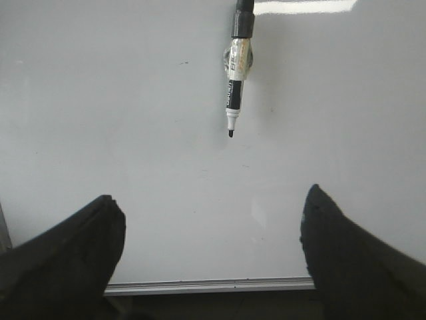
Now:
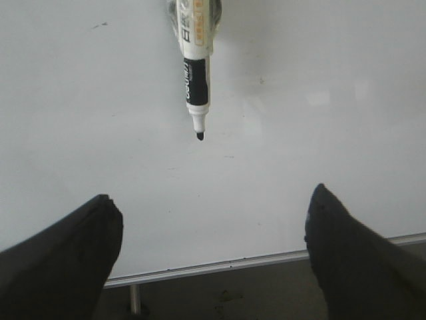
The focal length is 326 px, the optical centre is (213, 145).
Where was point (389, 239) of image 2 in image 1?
hidden
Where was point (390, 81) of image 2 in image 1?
[355, 122]
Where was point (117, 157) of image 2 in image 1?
[169, 154]
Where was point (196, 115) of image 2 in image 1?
[231, 116]
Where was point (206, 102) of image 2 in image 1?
[238, 108]
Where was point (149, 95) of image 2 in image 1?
[201, 109]
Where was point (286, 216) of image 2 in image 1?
[285, 235]
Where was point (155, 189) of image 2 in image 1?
[188, 188]
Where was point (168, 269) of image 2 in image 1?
[181, 281]
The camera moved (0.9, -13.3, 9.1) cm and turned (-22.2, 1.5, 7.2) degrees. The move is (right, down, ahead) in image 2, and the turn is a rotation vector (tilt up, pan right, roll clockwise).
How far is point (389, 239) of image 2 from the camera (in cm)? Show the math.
Same point in image 1: hidden, so can't triangulate
Depth: about 36.8 cm
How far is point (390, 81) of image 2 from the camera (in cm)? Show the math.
Same point in image 1: (355, 122)
Lens distortion: small
Without the rotation = (355, 122) rotated by (22.2, -1.5, -7.2) degrees = (349, -35)
Parallax in y = -35 - 81 = -116 px
Pixels from centre = -35 - 145 = -180 px
Depth = (focal length * move down - pixels from centre * move ahead) / parallax = (326 * (-13.3) - (-180) * 9.1) / (-116) = (-4335.8 - (-1638)) / (-116) = -2697.8 / (-116) = 23.3 cm
